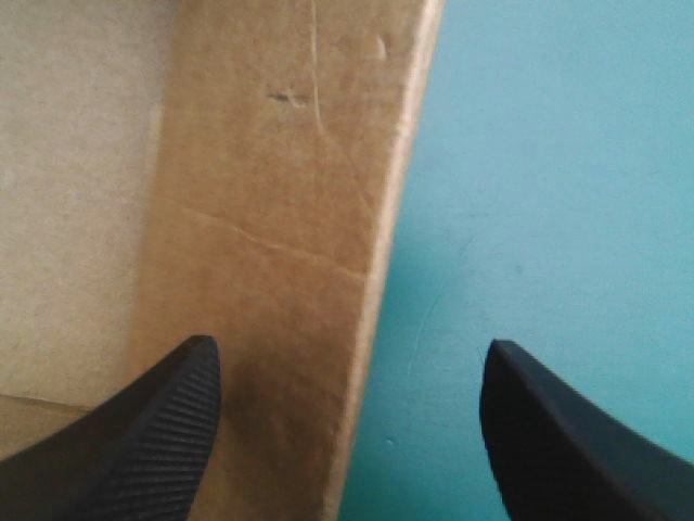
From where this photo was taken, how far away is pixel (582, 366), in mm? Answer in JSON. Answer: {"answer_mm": 207}
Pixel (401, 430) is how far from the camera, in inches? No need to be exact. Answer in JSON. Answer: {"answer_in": 8}
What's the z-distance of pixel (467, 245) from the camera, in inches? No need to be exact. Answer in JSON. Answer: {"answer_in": 8}
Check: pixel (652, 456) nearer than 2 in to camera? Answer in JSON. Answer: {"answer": false}
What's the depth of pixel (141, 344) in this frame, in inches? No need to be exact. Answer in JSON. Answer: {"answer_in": 7}
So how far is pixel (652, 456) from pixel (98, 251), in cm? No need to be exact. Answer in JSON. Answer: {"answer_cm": 18}
